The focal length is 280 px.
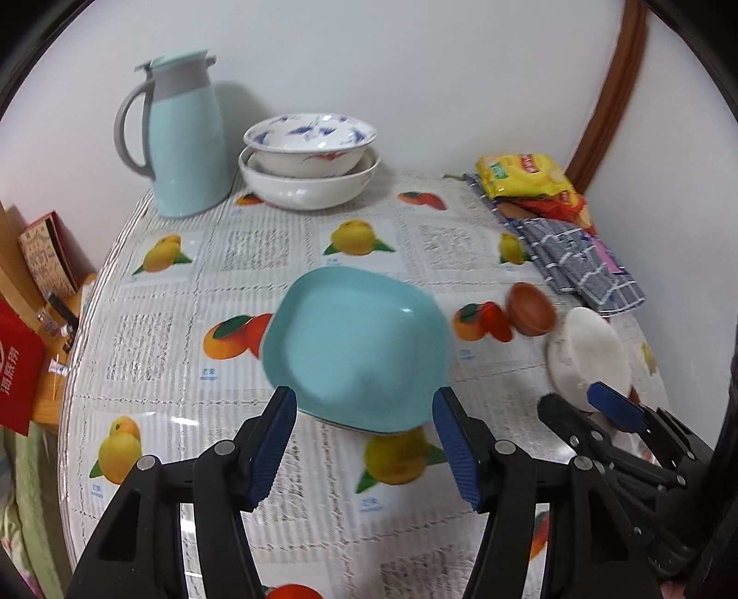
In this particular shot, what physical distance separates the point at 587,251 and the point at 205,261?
598 millimetres

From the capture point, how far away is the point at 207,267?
0.282 meters

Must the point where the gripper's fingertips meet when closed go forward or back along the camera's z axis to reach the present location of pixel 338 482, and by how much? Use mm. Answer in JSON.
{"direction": "forward", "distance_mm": 58}

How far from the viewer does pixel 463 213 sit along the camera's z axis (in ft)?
1.393

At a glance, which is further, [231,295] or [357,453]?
[231,295]

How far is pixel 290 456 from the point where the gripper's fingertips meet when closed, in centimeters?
10.9

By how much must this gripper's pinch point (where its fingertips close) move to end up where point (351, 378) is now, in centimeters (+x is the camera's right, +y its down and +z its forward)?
(-1.0, 1.2, 9.9)

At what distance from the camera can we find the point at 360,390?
225mm

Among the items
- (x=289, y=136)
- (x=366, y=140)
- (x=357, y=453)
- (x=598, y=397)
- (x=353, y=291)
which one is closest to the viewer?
(x=598, y=397)

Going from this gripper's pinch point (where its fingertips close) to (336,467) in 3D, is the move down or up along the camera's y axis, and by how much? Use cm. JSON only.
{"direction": "down", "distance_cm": 7.7}

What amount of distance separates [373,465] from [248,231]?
0.974 feet

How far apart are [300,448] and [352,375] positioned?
0.239 feet

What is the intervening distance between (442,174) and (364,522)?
57.8 cm

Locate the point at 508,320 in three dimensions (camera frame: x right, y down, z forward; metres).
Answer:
(0.169, 0.000, 0.303)

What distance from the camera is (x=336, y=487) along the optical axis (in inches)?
7.30

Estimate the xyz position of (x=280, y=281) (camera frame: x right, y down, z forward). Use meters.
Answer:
(-0.087, -0.041, 0.285)

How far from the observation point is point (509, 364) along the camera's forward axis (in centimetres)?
27.1

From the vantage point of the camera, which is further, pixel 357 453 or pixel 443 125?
pixel 443 125

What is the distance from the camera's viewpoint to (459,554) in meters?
0.161

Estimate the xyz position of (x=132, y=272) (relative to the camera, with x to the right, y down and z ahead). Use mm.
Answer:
(-289, -60, 262)

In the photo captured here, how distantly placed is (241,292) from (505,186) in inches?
17.97

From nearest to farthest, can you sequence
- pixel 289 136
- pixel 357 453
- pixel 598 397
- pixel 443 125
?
pixel 598 397 → pixel 357 453 → pixel 289 136 → pixel 443 125

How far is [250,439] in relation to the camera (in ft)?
0.256

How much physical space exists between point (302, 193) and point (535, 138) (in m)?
0.564

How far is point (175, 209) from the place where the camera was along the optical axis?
1.037 feet

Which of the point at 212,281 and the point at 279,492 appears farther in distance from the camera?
the point at 212,281

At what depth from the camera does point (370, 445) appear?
0.209 metres
